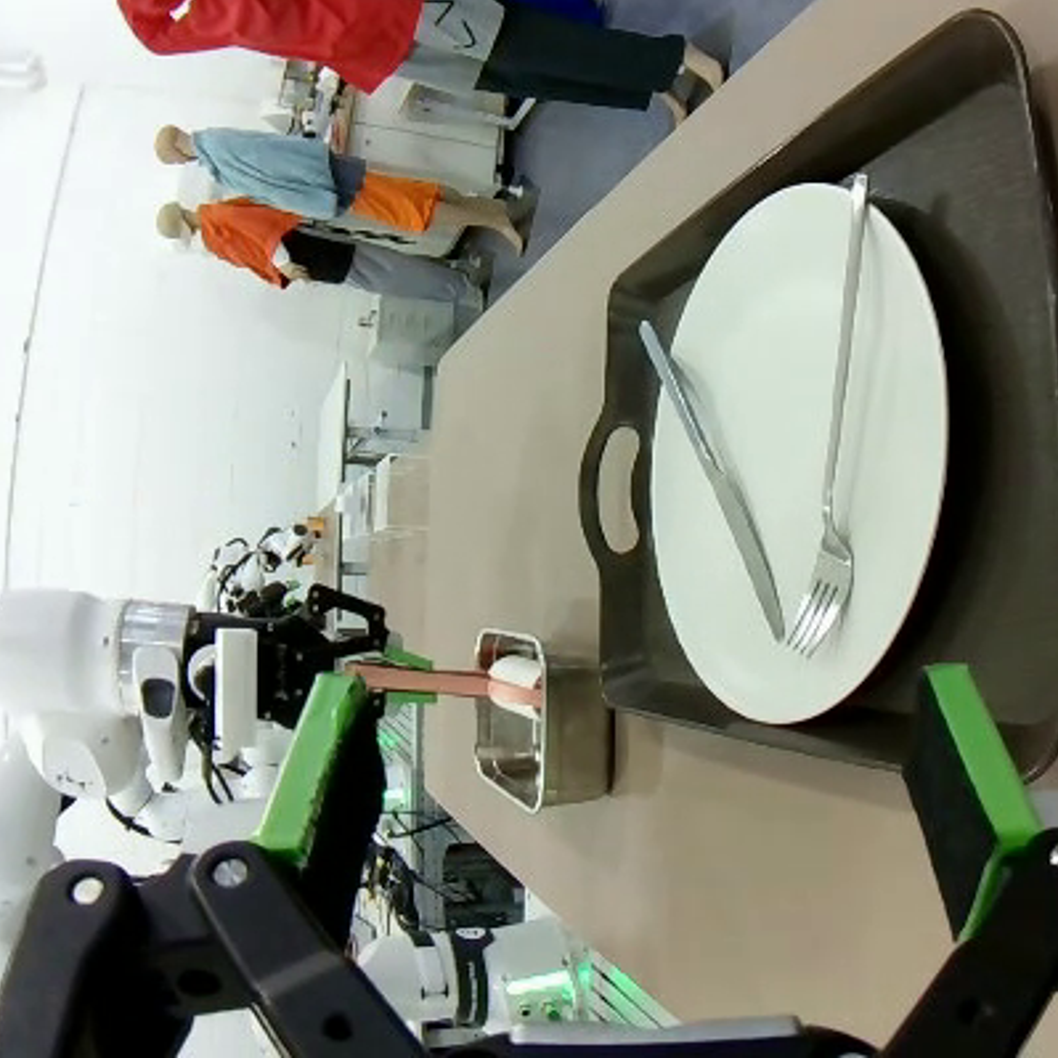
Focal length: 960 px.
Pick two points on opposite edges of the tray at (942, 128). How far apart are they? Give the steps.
Physical size: about 29.7 cm
Opposite edges: (825, 112), (838, 759)
Size in the image = sqrt((838 - 825)^2 + (759 - 112)^2) = 647 px
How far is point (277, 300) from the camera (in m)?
4.583
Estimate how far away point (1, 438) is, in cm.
363.1
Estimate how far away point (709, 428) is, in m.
0.541
